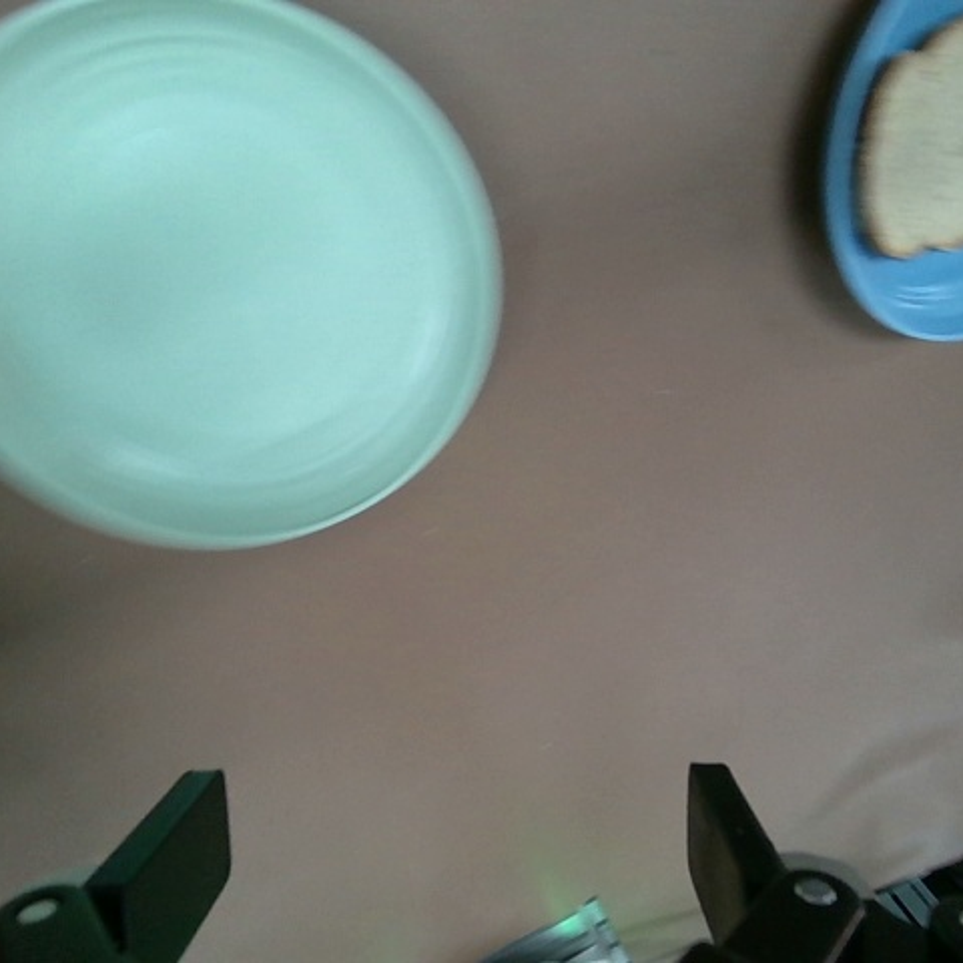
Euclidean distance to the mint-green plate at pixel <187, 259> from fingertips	220 mm
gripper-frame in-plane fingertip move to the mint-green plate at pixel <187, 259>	110 mm left, 136 mm up
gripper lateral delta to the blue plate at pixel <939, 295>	236 mm right
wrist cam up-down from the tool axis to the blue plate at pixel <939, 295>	143 mm up
